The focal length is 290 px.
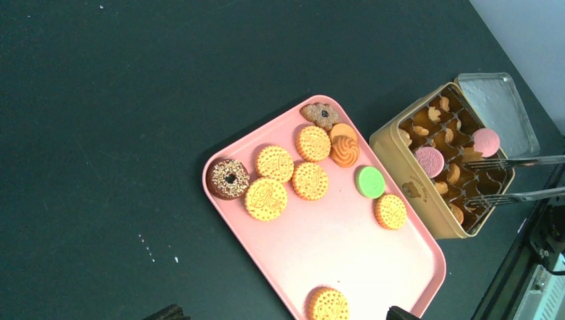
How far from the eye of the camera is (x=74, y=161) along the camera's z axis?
0.268 m

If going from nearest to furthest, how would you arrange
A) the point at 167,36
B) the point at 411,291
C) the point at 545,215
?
the point at 167,36 < the point at 411,291 < the point at 545,215

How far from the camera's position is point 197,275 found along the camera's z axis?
0.925 feet

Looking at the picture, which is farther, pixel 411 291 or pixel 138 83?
pixel 411 291

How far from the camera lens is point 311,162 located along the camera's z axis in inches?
14.01

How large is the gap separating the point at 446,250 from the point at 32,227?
0.491 meters

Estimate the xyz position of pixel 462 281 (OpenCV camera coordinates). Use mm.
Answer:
(258, 174, 418)

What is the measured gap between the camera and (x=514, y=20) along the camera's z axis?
67.3 cm

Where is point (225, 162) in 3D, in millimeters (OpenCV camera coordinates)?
(-62, 0, 306)

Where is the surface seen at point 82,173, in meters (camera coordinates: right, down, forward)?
(-0.188, 0.010, 0.268)

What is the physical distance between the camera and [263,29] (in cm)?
40.3

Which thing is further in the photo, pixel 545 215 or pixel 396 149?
pixel 545 215

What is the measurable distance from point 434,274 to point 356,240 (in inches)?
5.34

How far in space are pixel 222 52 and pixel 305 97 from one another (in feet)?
0.404

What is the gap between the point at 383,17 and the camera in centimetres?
52.3

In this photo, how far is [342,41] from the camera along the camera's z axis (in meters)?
0.461

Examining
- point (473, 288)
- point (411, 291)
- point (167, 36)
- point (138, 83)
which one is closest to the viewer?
point (138, 83)

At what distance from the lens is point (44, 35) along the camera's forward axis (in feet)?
0.947

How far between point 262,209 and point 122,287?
147 millimetres

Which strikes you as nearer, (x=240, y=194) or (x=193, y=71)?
(x=240, y=194)

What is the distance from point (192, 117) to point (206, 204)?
99mm

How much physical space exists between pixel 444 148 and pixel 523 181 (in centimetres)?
26.7

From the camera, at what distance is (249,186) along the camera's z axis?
311 mm
